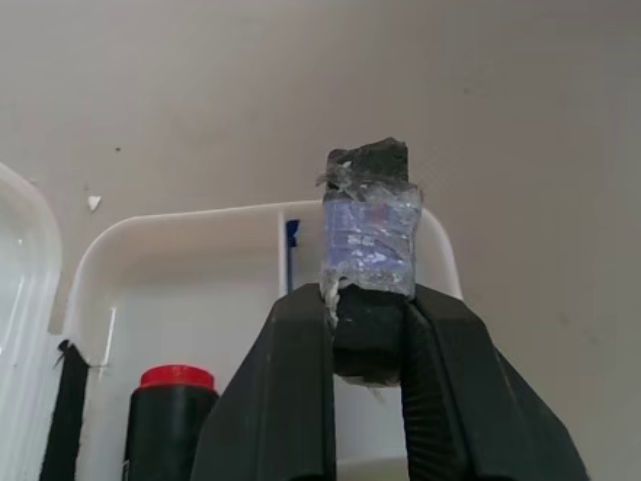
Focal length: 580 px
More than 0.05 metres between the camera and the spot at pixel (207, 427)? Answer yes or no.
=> Yes
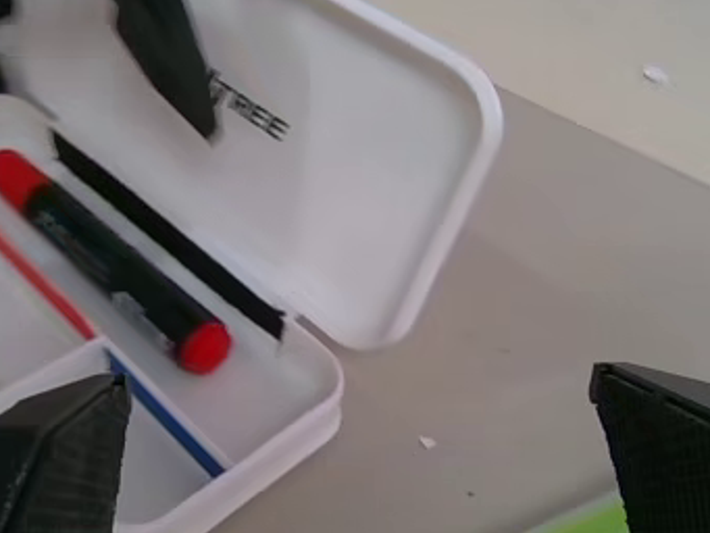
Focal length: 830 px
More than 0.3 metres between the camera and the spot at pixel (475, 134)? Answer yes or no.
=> No
